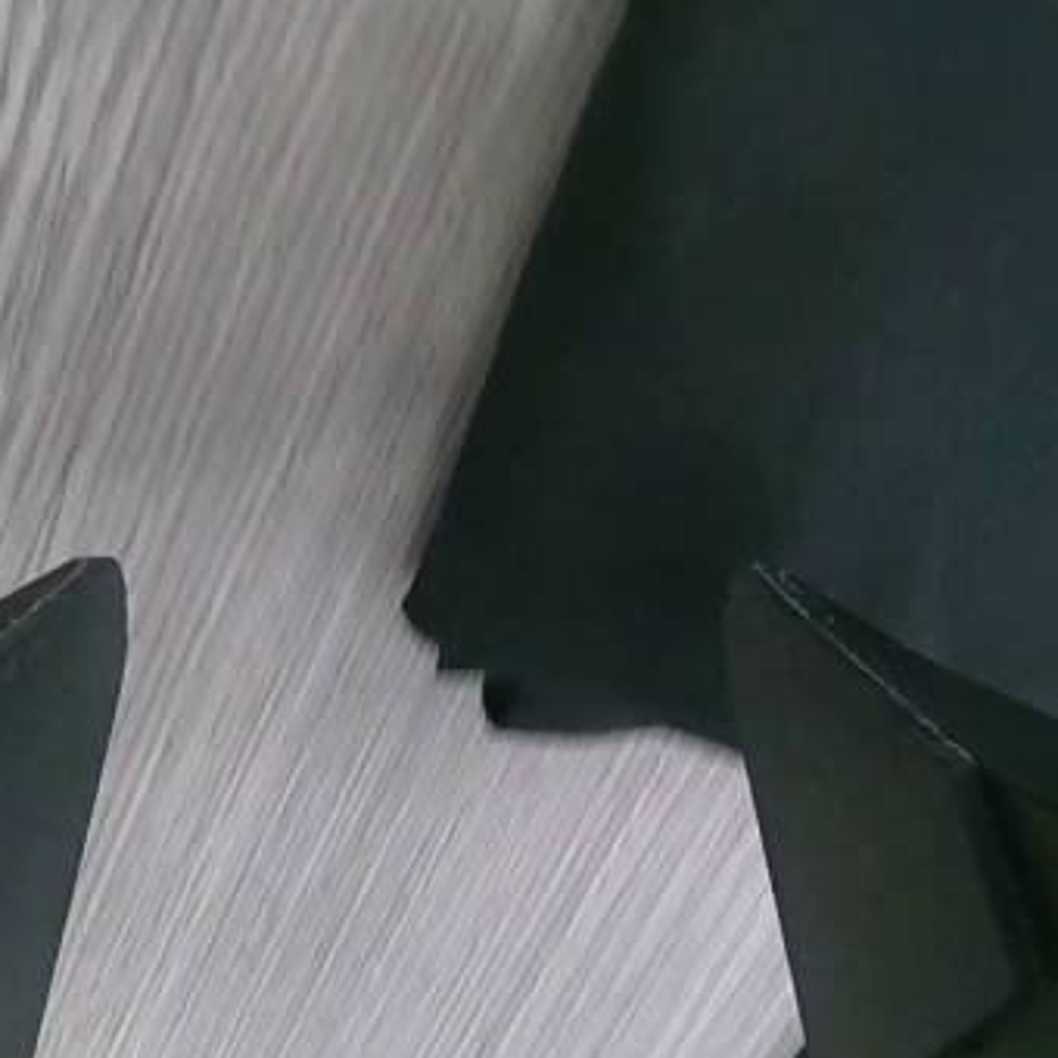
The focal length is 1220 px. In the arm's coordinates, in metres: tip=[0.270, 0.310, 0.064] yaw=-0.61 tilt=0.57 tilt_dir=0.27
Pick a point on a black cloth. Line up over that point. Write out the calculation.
Black cloth: pixel (978, 287)
Where the gripper would land: (308, 436)
Offset right in the picture ~ 0.102 m
Offset up in the picture ~ 0.021 m
Picture right, in the arm's axes = (cos(yaw), sin(yaw)) = (cos(-0.61), sin(-0.61)) = (0.820, -0.573)
Picture up, in the arm's axes = (-sin(yaw), cos(yaw)) = (0.573, 0.820)
Move = offset right * picture right + offset up * picture up = 0.102 * (0.820, -0.573) + 0.021 * (0.573, 0.820) = (0.096, -0.041) m
Goal = tip + move = (0.270, 0.310) + (0.096, -0.041) = (0.366, 0.269) m
Distance to move = sqrt(0.096**2 + (-0.041)**2) = 0.104 m
Lined up before moving (within 0.02 m)? 0.104 >= 0.02, so no
